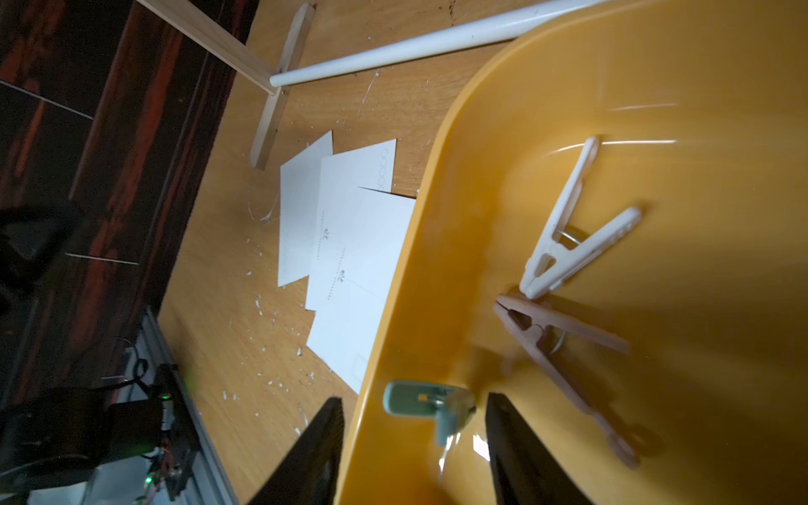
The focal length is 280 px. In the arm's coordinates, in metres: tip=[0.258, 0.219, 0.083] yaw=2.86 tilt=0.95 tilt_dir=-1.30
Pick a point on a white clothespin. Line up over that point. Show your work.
White clothespin: at (543, 279)
Where the gripper would land: (455, 398)
Offset right in the picture: about 0.034 m
Offset up in the picture: about 0.048 m
Picture right, in the arm's axes = (cos(yaw), sin(yaw)) = (cos(2.86), sin(2.86)) = (-0.961, 0.278)
Picture up, in the arm's axes = (-sin(yaw), cos(yaw)) = (-0.278, -0.961)
Move = offset right * picture right + offset up * picture up = 0.034 * (-0.961, 0.278) + 0.048 * (-0.278, -0.961) = (-0.046, -0.037) m
New position = tip + move = (0.258, 0.219) + (-0.046, -0.037) = (0.212, 0.182) m
Length of the move = sqrt((-0.046)^2 + (-0.037)^2) = 0.059 m
Already lined up (within 0.02 m)? 0.059 >= 0.02, so no
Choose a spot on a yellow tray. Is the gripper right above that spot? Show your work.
Yellow tray: at (677, 78)
Where the gripper would land: (455, 398)
Offset right in the picture: about 0.094 m
Offset up in the picture: about 0.111 m
Picture right, in the arm's axes = (cos(yaw), sin(yaw)) = (cos(2.86), sin(2.86)) = (-0.961, 0.278)
Picture up, in the arm's axes = (-sin(yaw), cos(yaw)) = (-0.278, -0.961)
Move = offset right * picture right + offset up * picture up = 0.094 * (-0.961, 0.278) + 0.111 * (-0.278, -0.961) = (-0.121, -0.081) m
New position = tip + move = (0.258, 0.219) + (-0.121, -0.081) = (0.137, 0.138) m
Length of the move = sqrt((-0.121)^2 + (-0.081)^2) = 0.146 m
Lined up (within 0.02 m)? 0.146 >= 0.02, so no
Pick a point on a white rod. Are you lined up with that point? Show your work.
White rod: at (503, 27)
Where the gripper would land: (455, 398)
Offset right in the picture: about 0.030 m
Offset up in the picture: about 0.204 m
Picture right, in the arm's axes = (cos(yaw), sin(yaw)) = (cos(2.86), sin(2.86)) = (-0.961, 0.278)
Picture up, in the arm's axes = (-sin(yaw), cos(yaw)) = (-0.278, -0.961)
Move = offset right * picture right + offset up * picture up = 0.030 * (-0.961, 0.278) + 0.204 * (-0.278, -0.961) = (-0.086, -0.188) m
New position = tip + move = (0.258, 0.219) + (-0.086, -0.188) = (0.172, 0.031) m
Length of the move = sqrt((-0.086)^2 + (-0.188)^2) = 0.207 m
Lined up (within 0.02 m)? 0.207 >= 0.02, so no
